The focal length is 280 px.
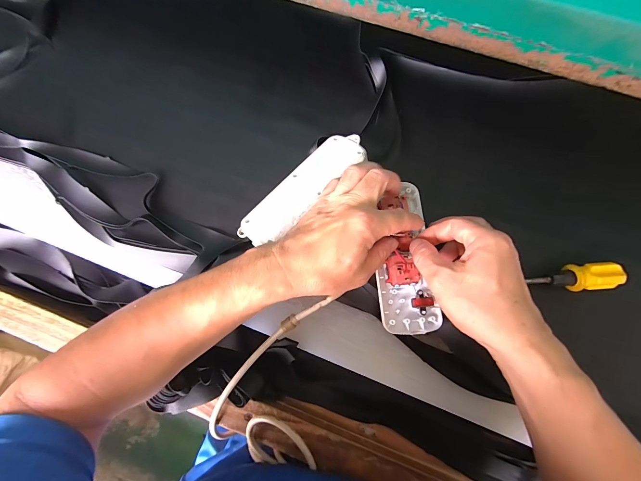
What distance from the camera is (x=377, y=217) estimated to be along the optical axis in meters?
0.23

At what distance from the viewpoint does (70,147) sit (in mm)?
349

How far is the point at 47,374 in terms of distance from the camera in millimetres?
199

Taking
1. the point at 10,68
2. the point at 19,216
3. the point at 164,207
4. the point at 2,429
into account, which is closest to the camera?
the point at 2,429

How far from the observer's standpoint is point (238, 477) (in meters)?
0.26

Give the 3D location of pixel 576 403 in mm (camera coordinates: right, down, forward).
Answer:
(165, 105, 183)

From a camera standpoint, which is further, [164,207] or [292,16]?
[292,16]

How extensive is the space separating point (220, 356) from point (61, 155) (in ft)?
1.00

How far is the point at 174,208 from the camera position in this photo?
1.067 ft

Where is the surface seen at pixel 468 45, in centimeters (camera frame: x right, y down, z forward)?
(14.4, -18.9, 27.7)

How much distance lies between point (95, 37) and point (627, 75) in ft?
2.03

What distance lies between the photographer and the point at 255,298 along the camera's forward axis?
21.5 cm

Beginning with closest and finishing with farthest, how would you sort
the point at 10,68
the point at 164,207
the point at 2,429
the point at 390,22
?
the point at 2,429 → the point at 390,22 → the point at 164,207 → the point at 10,68

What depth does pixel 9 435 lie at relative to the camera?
0.18 meters

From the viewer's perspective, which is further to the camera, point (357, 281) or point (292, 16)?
point (292, 16)

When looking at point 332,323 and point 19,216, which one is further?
point 19,216

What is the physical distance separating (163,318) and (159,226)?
13.2 cm

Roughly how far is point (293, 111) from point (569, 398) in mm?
384

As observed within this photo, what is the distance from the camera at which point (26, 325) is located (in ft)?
1.08

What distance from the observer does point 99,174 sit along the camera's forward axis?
0.34 m

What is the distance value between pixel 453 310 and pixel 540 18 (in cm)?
27.4

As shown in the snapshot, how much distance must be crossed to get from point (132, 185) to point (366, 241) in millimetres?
280

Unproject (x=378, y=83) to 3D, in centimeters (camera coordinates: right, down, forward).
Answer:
(7.4, -19.7, 35.9)
